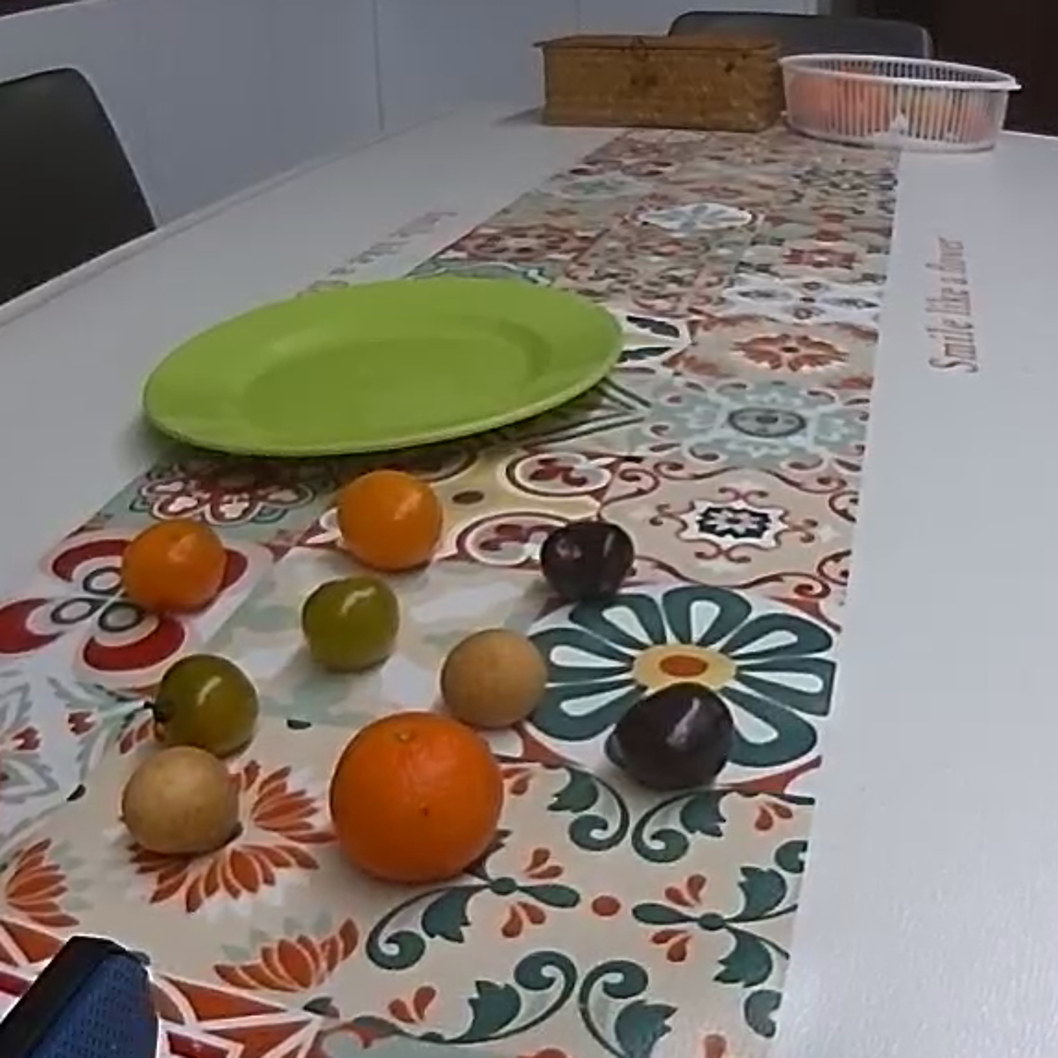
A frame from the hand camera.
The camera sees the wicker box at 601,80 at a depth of 1.155 meters.
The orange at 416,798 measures 0.039 meters across.
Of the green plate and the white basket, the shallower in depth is the green plate.
